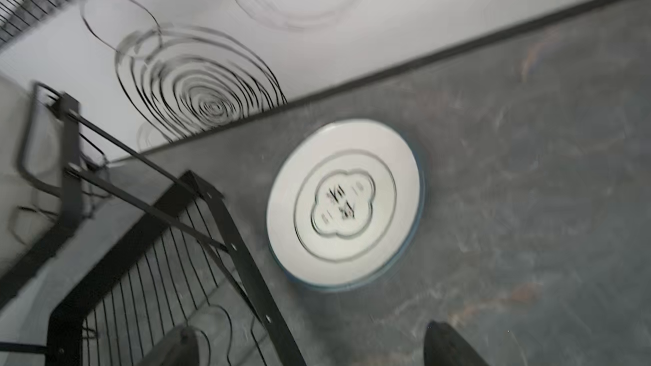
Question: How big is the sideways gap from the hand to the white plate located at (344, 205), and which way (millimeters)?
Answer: Estimate: 38 mm to the right.

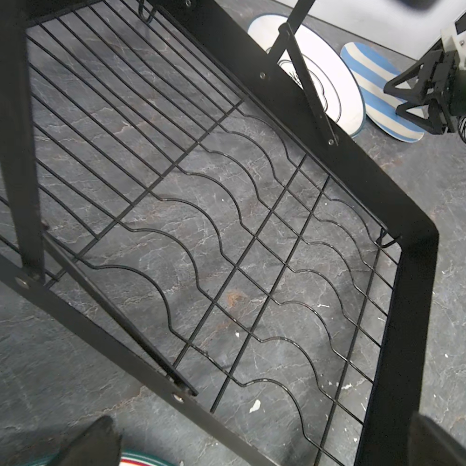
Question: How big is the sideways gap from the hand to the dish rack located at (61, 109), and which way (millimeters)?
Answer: Estimate: 163 mm to the left.

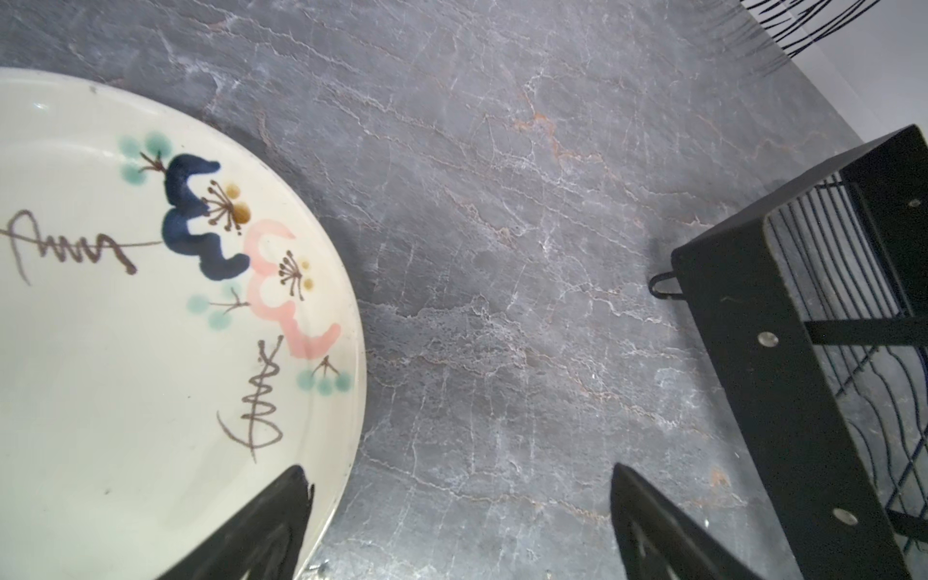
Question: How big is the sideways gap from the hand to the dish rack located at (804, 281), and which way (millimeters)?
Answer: Estimate: 303 mm to the right.

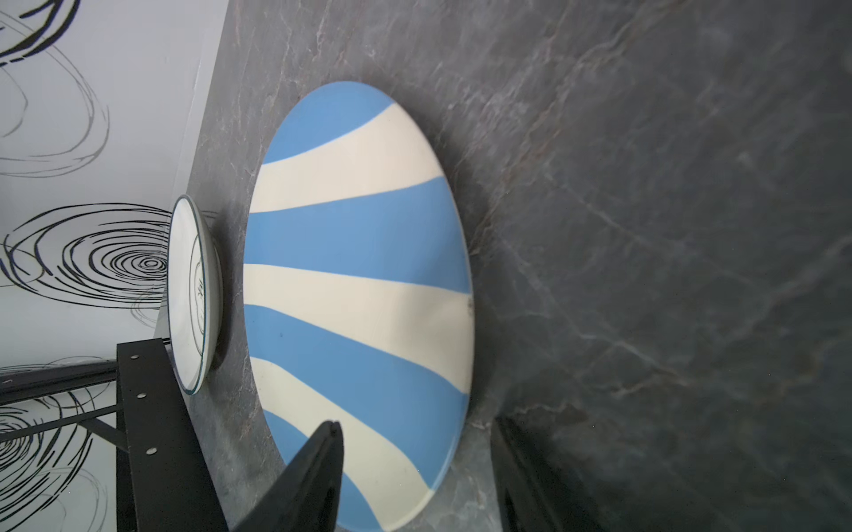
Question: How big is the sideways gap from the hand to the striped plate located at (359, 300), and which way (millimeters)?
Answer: Estimate: 27 mm to the left.

